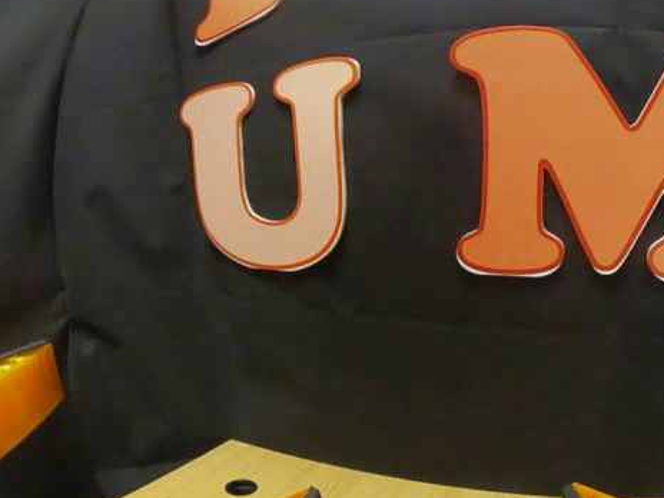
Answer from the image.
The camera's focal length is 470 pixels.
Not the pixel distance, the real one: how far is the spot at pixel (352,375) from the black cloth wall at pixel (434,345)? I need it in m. 0.142
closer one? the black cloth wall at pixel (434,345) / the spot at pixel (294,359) black cloth wall at pixel (434,345)
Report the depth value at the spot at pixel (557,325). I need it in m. 0.446
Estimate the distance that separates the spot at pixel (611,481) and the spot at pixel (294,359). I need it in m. 0.494
